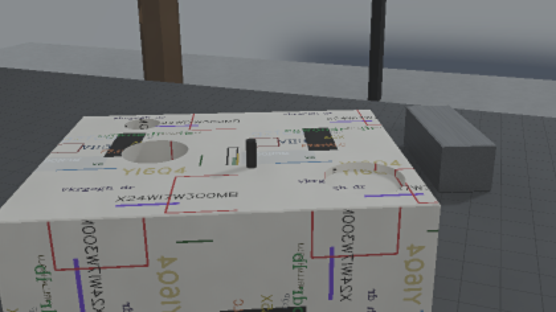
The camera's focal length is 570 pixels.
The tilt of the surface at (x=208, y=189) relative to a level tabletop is 0 deg.
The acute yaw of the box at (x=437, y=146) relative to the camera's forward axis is 2 deg.
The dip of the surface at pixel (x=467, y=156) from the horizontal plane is 90 deg.
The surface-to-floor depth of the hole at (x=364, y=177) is 3 millimeters.
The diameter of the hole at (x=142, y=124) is 17 millimeters.
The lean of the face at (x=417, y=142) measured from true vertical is 0 deg.
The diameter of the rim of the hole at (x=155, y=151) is 28 millimeters.
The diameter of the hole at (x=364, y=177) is 32 millimeters.
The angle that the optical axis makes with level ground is 21 deg.
